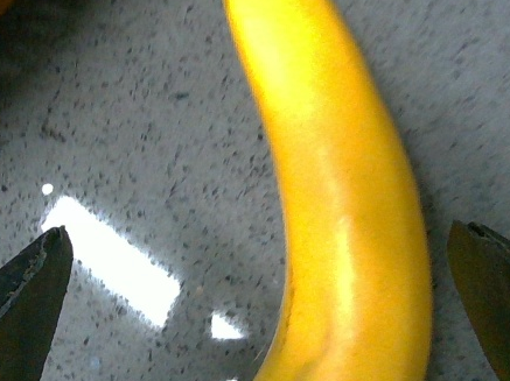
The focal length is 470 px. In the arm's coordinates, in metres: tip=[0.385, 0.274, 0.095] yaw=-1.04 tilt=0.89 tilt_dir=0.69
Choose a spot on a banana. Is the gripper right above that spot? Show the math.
Banana: at (350, 345)
Where the gripper would land: (261, 260)
Gap right in the image ≈ 0.024 m
Gap up in the image ≈ -0.023 m
Image right, in the arm's axes = (cos(yaw), sin(yaw)) = (cos(-1.04), sin(-1.04)) = (0.506, -0.862)
Image up, in the arm's axes = (-sin(yaw), cos(yaw)) = (0.862, 0.506)
Move = gap right × image right + gap up × image up = 0.024 × (0.506, -0.862) + (-0.023) × (0.862, 0.506) = (-0.008, -0.032) m
Goal = tip + move = (0.385, 0.274) + (-0.008, -0.032) = (0.377, 0.242) m
Length of the move = √((-0.008)² + (-0.032)²) = 0.033 m
Lined up (within 0.02 m)? 0.033 ≥ 0.02, so no
